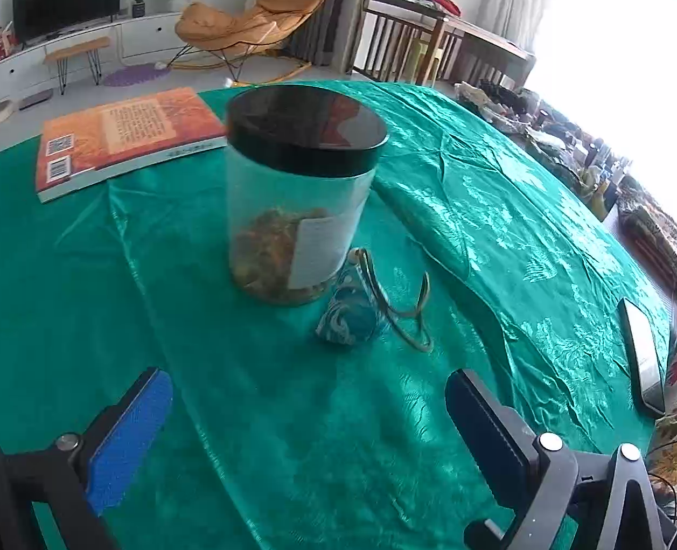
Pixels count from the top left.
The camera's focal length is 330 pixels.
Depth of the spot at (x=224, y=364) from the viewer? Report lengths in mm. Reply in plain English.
The spot at (x=224, y=364) appears at a camera distance of 185 mm.
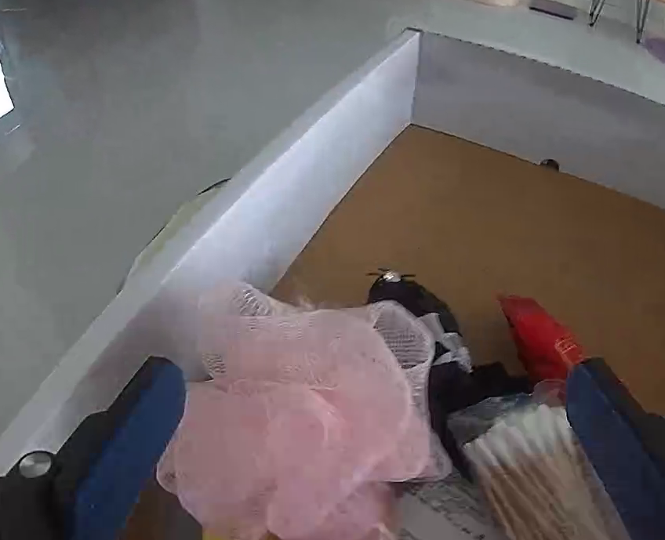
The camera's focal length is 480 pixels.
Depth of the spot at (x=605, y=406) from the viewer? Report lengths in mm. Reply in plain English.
The spot at (x=605, y=406) appears at a camera distance of 83 mm.
